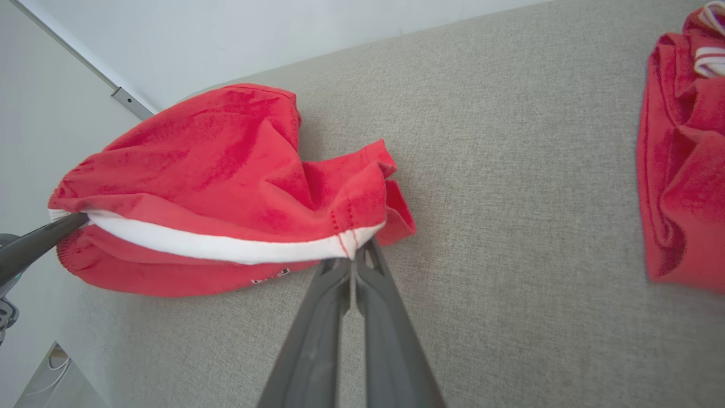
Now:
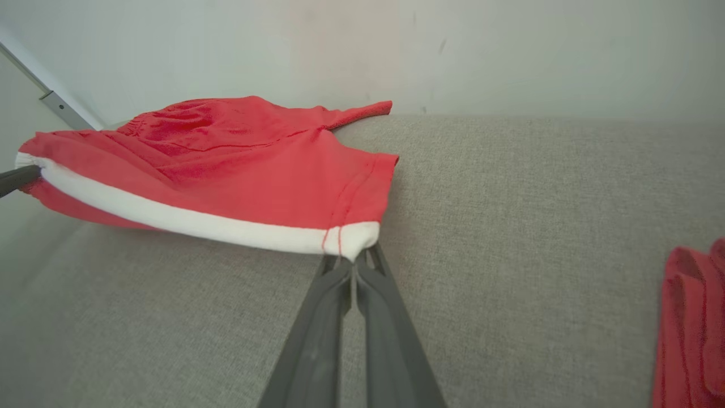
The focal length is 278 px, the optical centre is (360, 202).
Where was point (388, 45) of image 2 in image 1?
out of view
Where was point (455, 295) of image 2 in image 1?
[486, 98]
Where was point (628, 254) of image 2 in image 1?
[616, 46]
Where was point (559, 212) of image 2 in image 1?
[562, 37]
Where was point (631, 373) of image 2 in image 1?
[620, 103]
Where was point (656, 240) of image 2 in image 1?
[638, 34]
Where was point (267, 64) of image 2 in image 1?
[301, 22]
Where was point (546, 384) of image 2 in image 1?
[557, 122]
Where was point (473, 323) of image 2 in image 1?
[501, 108]
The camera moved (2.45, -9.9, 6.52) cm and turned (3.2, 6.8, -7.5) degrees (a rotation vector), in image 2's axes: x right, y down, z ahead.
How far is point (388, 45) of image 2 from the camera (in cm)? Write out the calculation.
Match in image 1: out of view, so can't triangulate
Depth ≈ 36.0 cm
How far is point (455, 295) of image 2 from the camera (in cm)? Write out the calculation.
Match in image 1: (486, 98)
Lens distortion: small
With the camera's turn undone = (486, 98) rotated by (-3.2, -6.8, 7.5) degrees = (457, 134)
Disparity in y = 134 − 295 = -161 px
Pixels from centre = 134 − 202 = -68 px
Depth = (focal length × move down − pixels from centre × move ahead) ÷ disparity = (278 × (-9.9) − (-68) × 6.52) ÷ (-161) = (-2752.2 − (-443.36)) ÷ (-161) = -2308.84 ÷ (-161) = 14.3 cm
